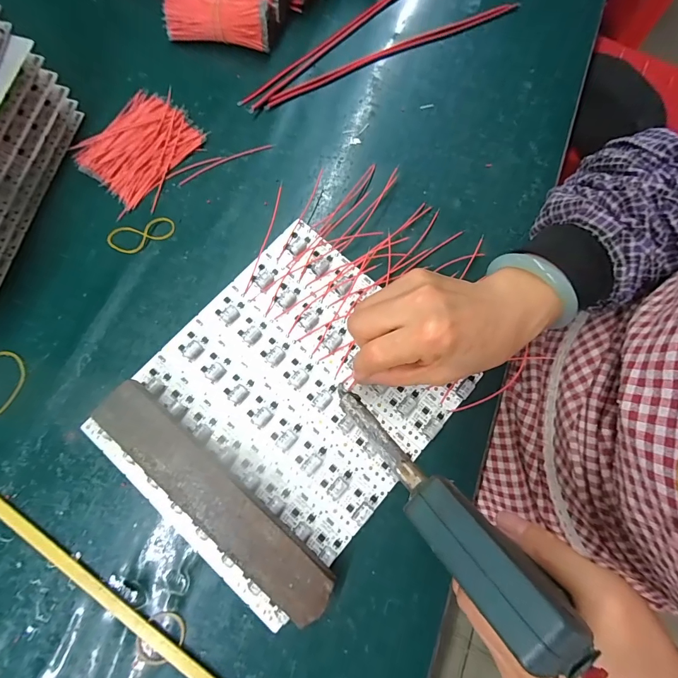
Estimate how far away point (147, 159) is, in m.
0.33
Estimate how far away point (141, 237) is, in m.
0.32
